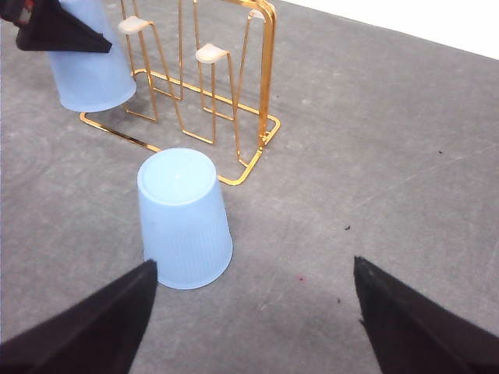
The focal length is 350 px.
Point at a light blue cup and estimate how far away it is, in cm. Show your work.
Position in the image: (185, 235)
Edges: (141, 222), (225, 214)
Size in pixels = √((225 - 141)² + (222 - 214)²) = 84 px
Actual size ≈ 6.5 cm
Depth = focal length · actual size / size in pixels = 350 · 6.5 / 84 = 27.1 cm
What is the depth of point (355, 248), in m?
0.350
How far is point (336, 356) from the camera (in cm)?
28.6
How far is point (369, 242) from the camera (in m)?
0.356
